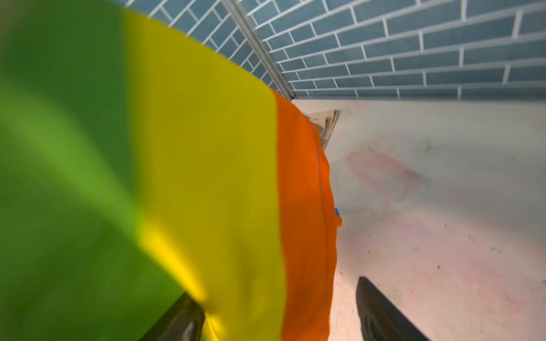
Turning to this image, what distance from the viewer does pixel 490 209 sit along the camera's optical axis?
28.2cm

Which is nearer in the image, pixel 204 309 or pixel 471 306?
pixel 204 309

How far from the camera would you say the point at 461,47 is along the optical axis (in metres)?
0.347

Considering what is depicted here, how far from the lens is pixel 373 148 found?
1.477 feet

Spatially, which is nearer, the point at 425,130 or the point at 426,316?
the point at 426,316

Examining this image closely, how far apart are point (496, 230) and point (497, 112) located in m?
0.210

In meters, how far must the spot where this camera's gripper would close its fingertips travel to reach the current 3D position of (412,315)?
0.293

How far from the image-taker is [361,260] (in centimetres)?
34.3

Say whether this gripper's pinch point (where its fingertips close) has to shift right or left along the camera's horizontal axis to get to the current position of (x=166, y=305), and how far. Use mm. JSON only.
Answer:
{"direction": "left", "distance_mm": 59}

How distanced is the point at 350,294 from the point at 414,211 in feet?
0.575

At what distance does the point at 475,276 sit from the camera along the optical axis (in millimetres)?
256

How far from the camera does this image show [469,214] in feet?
0.957

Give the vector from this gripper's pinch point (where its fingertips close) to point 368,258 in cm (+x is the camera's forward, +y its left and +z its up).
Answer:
(24.4, -16.1, -8.4)

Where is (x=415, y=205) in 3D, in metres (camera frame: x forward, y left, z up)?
(0.339, -0.244, -0.047)

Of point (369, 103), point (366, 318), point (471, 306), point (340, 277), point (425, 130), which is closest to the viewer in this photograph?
point (366, 318)

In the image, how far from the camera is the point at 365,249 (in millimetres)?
348

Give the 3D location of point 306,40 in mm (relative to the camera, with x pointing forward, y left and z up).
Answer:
(551, -86, 368)

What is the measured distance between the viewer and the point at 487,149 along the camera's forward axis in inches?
12.65

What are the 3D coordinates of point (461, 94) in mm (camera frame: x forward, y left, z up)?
(407, -391, 166)

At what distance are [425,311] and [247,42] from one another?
81.2cm

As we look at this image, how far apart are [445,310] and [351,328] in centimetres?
13.1

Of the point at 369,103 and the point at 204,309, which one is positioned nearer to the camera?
the point at 204,309

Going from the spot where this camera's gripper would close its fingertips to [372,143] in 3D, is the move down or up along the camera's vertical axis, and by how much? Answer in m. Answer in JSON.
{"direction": "up", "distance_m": 0.127}

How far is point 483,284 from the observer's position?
0.816 feet

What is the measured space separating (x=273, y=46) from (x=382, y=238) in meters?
0.644

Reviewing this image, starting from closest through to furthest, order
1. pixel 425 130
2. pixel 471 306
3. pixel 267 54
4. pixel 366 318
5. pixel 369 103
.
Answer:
pixel 366 318
pixel 471 306
pixel 425 130
pixel 369 103
pixel 267 54

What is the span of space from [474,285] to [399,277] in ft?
0.280
